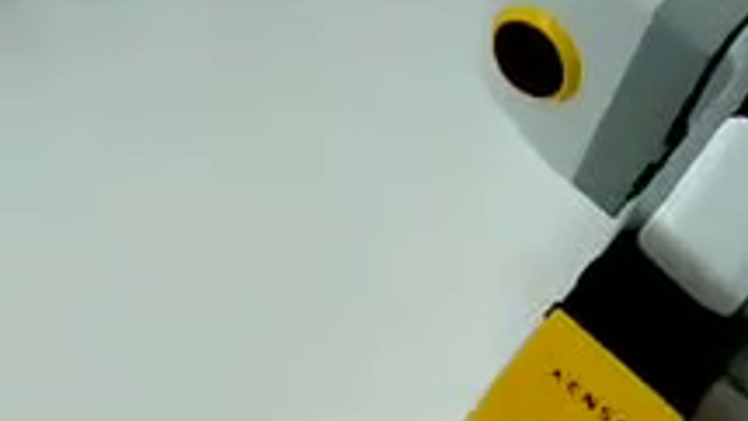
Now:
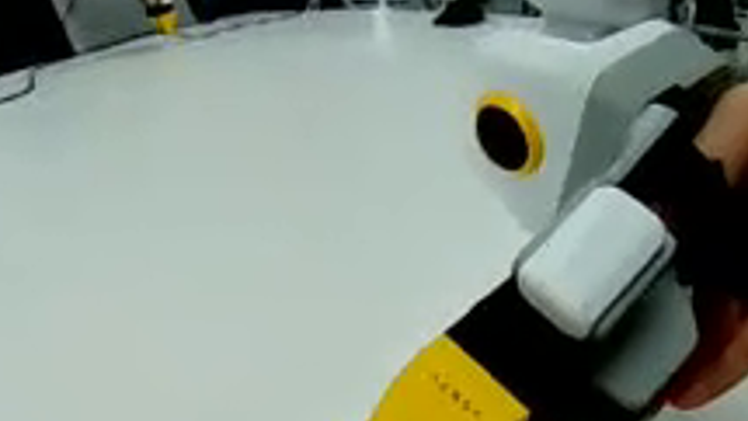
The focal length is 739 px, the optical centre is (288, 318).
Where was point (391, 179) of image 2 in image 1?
[346, 71]
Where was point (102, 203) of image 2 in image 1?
[39, 108]
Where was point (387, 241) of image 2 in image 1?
[341, 130]
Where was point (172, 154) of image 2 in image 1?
[115, 59]
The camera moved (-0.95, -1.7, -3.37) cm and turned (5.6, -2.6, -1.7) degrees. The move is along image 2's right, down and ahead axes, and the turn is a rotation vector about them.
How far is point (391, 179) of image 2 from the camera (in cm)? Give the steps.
In image 1: (346, 71)
Lens distortion: too large to triangulate
Depth ≈ 53.0 cm
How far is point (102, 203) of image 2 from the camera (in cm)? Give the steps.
In image 1: (39, 108)
Lens distortion: too large to triangulate
Depth ≈ 52.8 cm
